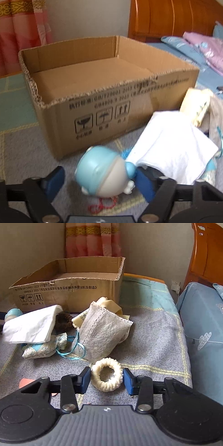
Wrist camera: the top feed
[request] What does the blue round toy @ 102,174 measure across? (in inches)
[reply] 2.0 in
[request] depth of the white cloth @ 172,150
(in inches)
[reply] 5.9 in
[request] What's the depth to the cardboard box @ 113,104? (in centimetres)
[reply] 17.6 cm
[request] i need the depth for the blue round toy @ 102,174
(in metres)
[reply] 0.136 m
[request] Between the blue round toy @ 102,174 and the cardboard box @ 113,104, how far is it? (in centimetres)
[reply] 7.6 cm
